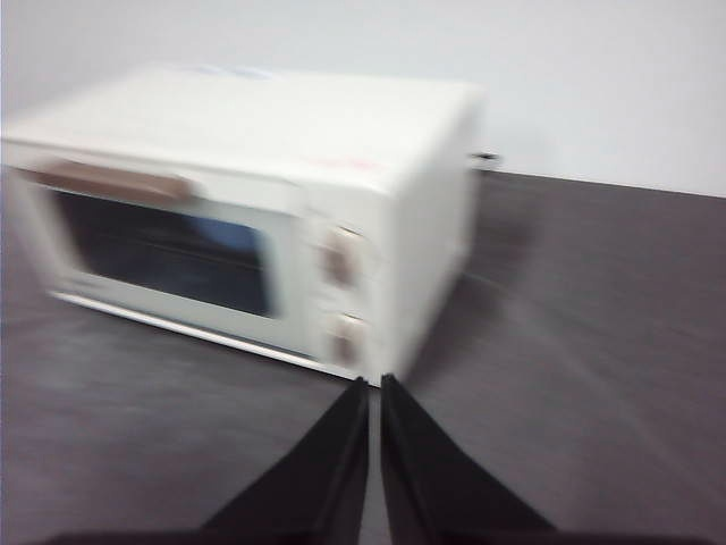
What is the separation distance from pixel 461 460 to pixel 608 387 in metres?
0.39

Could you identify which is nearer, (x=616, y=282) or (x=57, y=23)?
(x=616, y=282)

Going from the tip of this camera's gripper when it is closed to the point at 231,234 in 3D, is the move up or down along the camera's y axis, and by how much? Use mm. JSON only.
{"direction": "up", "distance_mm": 56}

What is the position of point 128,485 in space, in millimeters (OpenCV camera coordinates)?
(-175, 155, 370)

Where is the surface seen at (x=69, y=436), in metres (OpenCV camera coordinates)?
(-0.240, 0.131, 0.407)

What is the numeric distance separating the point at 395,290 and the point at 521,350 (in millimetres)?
179

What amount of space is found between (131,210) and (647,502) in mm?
427

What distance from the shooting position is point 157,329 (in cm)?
50.5

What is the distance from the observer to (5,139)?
402mm

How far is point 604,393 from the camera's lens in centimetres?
41.7

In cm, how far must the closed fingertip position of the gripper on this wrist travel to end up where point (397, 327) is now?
24.6

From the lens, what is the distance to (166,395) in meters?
0.44

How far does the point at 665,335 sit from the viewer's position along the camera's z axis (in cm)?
46.6

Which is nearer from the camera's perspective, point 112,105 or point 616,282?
point 112,105

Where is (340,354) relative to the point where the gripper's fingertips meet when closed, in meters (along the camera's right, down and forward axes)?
(-0.023, 0.031, 0.243)

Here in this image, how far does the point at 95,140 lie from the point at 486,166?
53.3cm

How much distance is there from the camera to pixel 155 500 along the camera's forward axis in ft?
1.18

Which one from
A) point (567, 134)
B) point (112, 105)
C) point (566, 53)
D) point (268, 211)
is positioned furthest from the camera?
point (567, 134)

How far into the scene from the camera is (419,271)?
0.38 metres

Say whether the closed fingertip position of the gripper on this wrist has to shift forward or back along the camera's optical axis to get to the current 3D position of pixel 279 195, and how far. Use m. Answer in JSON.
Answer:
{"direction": "forward", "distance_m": 0.200}

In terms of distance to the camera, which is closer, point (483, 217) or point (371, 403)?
point (371, 403)

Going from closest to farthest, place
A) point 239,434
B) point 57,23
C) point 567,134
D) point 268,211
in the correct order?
point 268,211
point 239,434
point 567,134
point 57,23

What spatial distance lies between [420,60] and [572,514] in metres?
0.57

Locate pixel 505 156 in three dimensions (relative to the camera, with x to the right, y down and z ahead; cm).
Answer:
(19.2, -16.5, 73.7)

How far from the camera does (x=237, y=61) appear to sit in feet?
2.58

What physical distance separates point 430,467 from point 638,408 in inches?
15.29

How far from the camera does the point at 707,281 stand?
0.53 m
